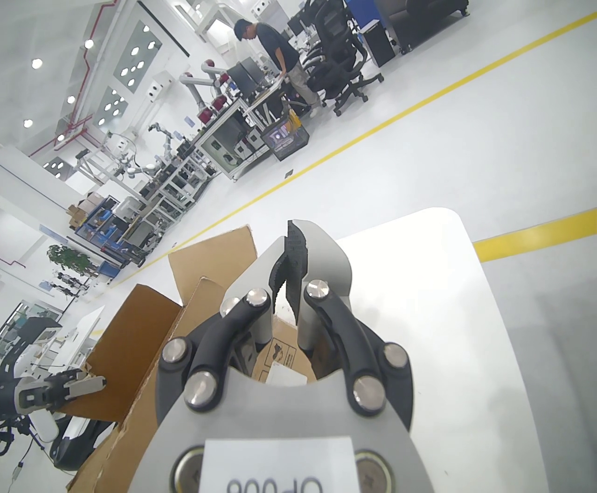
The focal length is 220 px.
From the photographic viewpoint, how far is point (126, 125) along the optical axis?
5.389 metres

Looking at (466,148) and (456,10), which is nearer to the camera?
(466,148)

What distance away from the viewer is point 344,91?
257.0cm

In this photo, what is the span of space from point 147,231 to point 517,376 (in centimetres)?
542.5

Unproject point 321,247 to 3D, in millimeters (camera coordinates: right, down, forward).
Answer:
(14, 5, 106)

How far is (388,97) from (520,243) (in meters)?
1.954

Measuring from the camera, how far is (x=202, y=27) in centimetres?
413.2

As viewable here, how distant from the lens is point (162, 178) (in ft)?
14.263

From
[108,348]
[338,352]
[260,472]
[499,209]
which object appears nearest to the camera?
[260,472]

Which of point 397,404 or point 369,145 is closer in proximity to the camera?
point 397,404

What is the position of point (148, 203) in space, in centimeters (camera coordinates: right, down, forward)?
(-285.2, -67.5, 439.1)

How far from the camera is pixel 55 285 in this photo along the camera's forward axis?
4307 mm

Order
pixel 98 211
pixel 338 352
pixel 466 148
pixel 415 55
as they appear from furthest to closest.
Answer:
pixel 98 211 → pixel 415 55 → pixel 466 148 → pixel 338 352

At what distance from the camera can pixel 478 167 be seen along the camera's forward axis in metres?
1.105

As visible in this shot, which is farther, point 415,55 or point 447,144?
point 415,55

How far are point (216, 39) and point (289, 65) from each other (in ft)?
9.541

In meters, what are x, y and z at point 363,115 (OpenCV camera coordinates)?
(0.745, -1.263, 2.261)

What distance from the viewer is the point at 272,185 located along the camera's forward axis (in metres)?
2.662

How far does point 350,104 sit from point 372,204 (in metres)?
1.865

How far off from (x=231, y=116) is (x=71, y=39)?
371.0 cm

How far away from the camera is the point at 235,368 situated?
73 mm

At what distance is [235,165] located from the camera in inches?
138.51

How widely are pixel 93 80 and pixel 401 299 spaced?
7.396 metres
